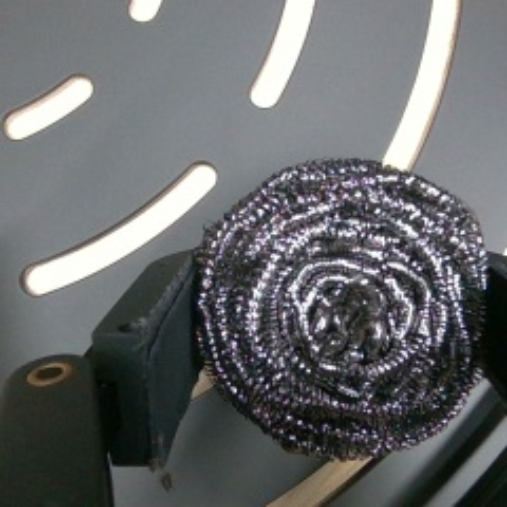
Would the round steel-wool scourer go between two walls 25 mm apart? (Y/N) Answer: N
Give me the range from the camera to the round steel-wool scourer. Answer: 79 mm
